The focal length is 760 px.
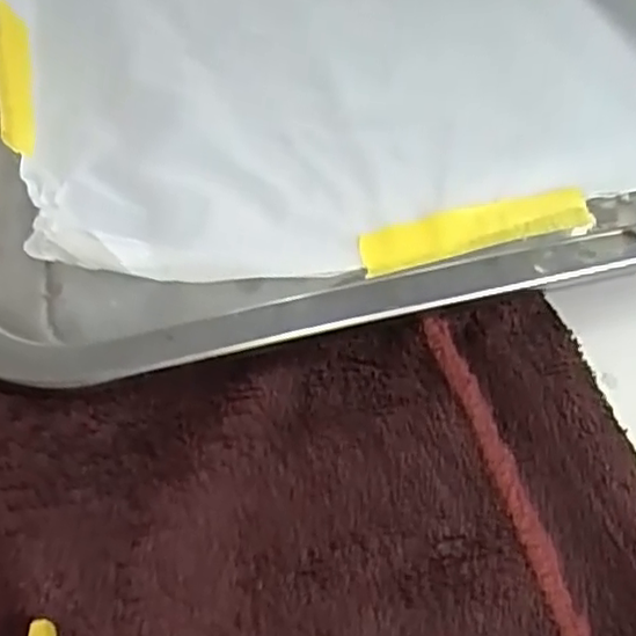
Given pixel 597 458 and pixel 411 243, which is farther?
pixel 411 243

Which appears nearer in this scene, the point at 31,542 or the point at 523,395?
the point at 31,542

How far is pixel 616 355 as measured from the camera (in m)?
0.189

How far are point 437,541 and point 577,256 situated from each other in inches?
3.09

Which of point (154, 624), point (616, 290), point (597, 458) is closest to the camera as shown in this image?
point (154, 624)

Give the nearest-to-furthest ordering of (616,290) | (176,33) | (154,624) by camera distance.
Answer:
(154,624)
(616,290)
(176,33)

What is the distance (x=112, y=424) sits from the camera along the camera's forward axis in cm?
17.1

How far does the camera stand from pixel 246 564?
0.492ft

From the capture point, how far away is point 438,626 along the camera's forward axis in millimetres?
140

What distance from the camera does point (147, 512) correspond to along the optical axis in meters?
0.151

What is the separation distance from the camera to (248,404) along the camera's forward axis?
170 millimetres

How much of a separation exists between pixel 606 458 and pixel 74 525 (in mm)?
112

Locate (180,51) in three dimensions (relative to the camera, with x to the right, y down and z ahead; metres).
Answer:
(-0.051, -0.098, 0.287)

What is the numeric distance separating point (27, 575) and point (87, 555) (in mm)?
11

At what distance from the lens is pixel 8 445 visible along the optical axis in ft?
0.547

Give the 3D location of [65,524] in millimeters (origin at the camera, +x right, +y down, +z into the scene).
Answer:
(-51, 42, 153)

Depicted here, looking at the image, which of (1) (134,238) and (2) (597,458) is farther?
(1) (134,238)

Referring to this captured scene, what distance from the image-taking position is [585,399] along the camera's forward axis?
169 millimetres

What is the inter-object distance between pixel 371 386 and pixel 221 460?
3.8 cm

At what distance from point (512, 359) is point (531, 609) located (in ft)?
0.198

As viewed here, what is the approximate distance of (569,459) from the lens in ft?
0.528

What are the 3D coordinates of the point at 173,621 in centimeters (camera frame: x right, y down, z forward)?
(-2.7, 5.7, 14.0)

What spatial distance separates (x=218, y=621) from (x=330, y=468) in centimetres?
3.9
